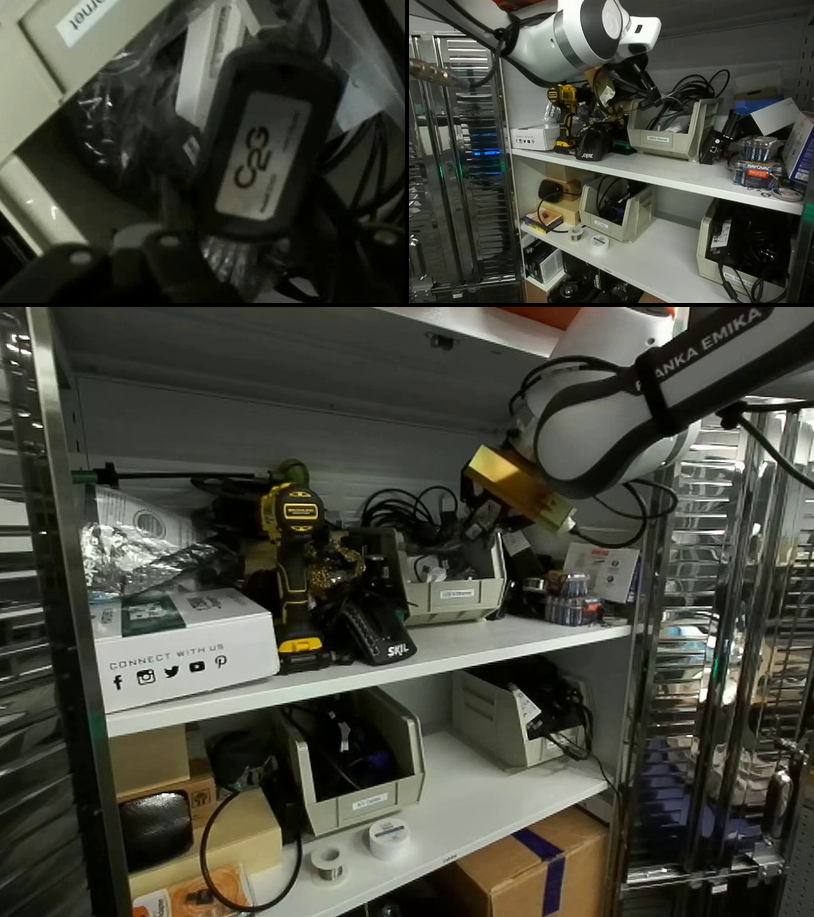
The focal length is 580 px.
What is the depth value of point (82, 84) (inches)?
9.0 inches
Who is nearer to the camera, point (2, 162) or point (272, 163)?
Point (272, 163)
Straight-line distance, point (272, 163) to point (117, 100) (inches)?
5.9 inches
How far from the camera would you say point (163, 166) is (inches)?
11.9 inches
Is point (124, 166) farther from the camera than point (141, 282), or is it the other way around?
Point (124, 166)
From where this photo was taken, how far away is point (117, 100) (inches)?
11.5 inches
How far from point (141, 282) is point (2, 162) (inches)?
5.6 inches
